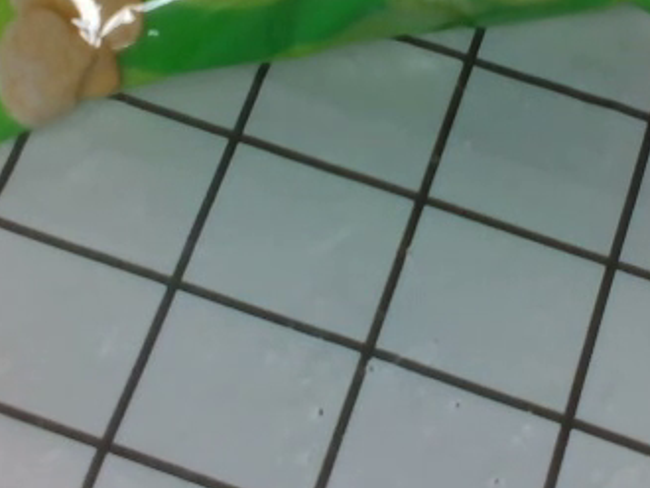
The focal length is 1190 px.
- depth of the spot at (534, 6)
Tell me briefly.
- Approximately 27.4 cm.
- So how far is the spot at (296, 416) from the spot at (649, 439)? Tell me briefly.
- About 8.0 cm.
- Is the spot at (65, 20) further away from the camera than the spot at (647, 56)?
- no
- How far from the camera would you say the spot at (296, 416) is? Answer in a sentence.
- The depth is 27.3 cm.
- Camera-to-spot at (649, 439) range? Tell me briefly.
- 27.2 cm.
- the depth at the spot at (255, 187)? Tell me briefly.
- Close to 28.9 cm.
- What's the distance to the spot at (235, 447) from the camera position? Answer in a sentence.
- That's 27.0 cm.
